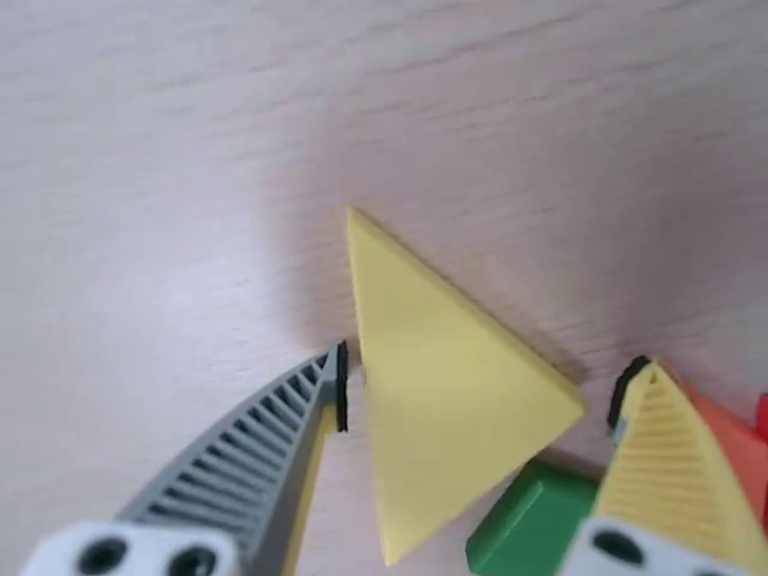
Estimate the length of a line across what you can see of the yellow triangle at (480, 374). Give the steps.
Real size ≈ 4.1 cm
Endpoints: (366, 387), (551, 367)
Apparent size = √((551 - 366)² + (387 - 367)²) = 186 px
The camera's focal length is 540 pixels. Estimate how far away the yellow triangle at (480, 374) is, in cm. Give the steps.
Depth = focal length · real size / apparent size = 540 · 4.1 / 186 = 11.9 cm
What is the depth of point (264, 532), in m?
0.077
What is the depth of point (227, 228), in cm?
10.8
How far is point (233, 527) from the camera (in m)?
0.077
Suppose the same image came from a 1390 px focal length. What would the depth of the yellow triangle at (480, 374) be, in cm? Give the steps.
Depth = focal length · real size / apparent size = 1390 · 4.1 / 186 = 30.6 cm
